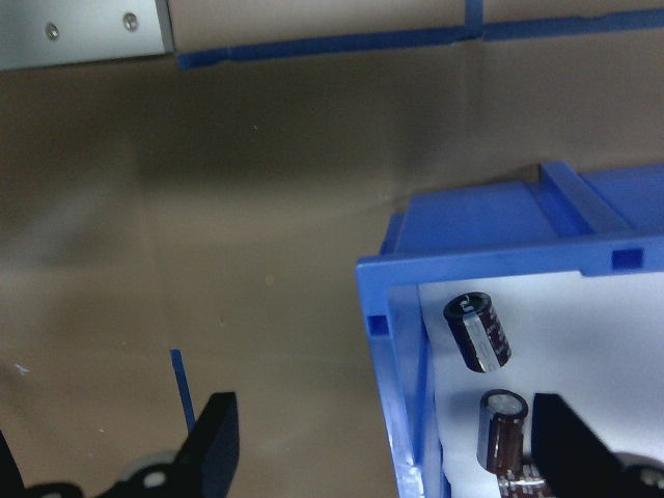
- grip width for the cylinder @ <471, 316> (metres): 0.028
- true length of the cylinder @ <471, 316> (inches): 1.9
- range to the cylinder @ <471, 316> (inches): 11.1
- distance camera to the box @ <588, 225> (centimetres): 19.5
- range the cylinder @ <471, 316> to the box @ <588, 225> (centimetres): 10.3
